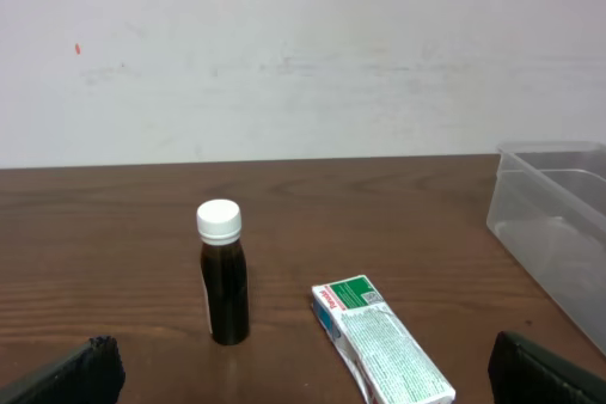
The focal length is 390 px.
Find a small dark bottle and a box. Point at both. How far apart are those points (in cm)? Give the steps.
Small dark bottle: at (218, 214), depth ~ 25.9 cm
Box: at (406, 390), depth ~ 24.3 cm
Offset in the image plane ~ 16.4 cm
Depth offset = 25.9 - 24.3 = 1.6 cm
Distance = sqrt(offset in the image plane**2 + depth offset**2) = sqrt(16.4**2 + 1.6**2) = 16.5 cm
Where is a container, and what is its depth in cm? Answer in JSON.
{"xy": [582, 222], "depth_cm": 31.0}
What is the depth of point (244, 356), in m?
0.298
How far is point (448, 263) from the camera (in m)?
0.400
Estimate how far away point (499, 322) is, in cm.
33.1
